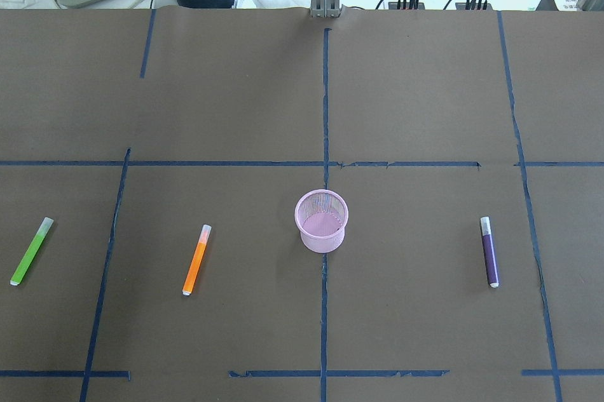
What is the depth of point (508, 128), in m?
0.930
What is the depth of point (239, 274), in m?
0.817
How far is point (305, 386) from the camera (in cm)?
74.7
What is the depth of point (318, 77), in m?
0.975
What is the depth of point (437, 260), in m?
0.827
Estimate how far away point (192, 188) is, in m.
0.880
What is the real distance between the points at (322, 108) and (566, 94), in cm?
53.2
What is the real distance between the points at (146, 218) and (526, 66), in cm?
86.4
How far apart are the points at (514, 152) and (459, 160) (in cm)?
11.7
